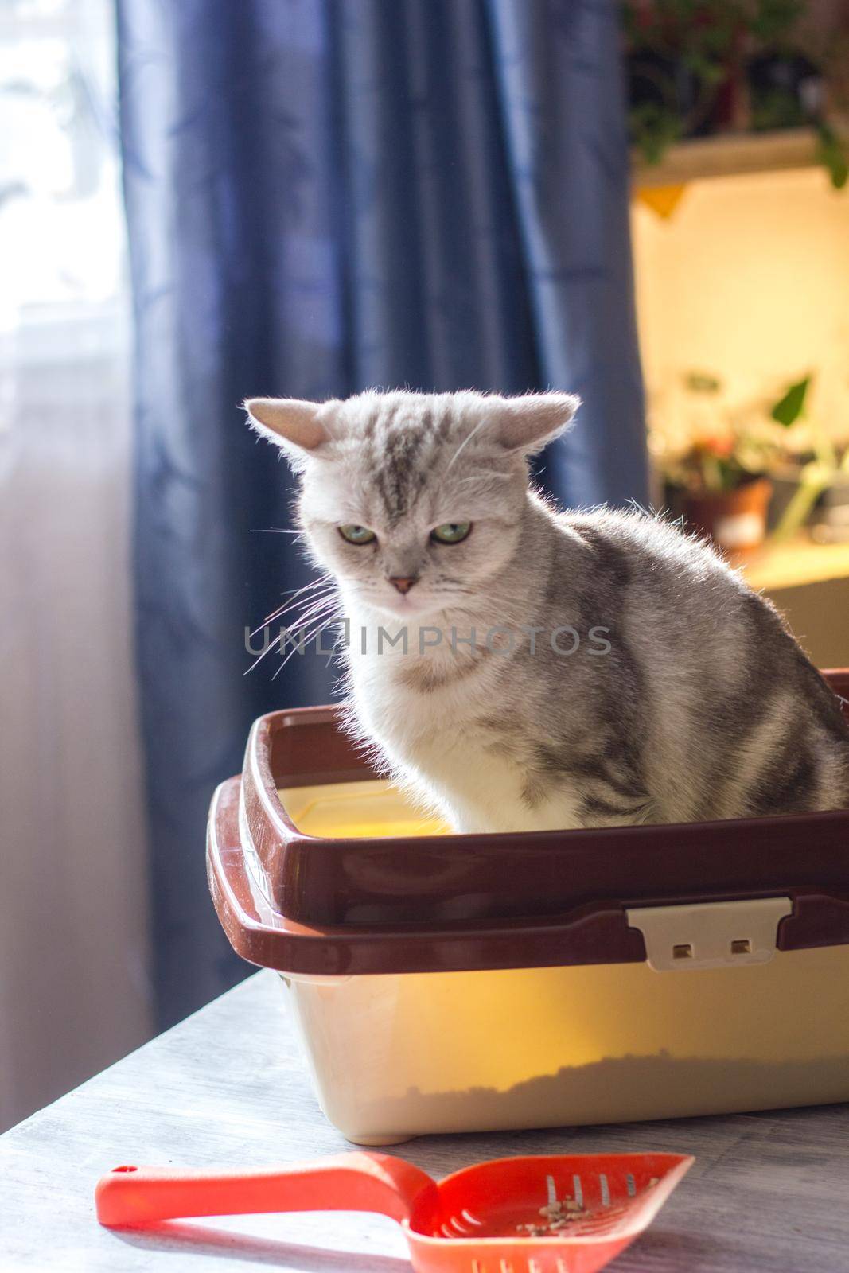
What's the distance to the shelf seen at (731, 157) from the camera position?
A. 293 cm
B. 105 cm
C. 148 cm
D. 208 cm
D. 208 cm
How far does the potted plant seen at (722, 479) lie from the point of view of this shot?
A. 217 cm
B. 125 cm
A. 217 cm
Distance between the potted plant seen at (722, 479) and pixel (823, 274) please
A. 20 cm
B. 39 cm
B. 39 cm
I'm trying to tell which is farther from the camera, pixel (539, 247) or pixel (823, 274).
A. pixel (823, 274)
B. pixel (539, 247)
A. pixel (823, 274)
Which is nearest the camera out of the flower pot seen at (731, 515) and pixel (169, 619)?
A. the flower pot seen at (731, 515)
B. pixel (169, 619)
B. pixel (169, 619)
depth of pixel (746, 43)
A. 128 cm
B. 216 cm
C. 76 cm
B. 216 cm
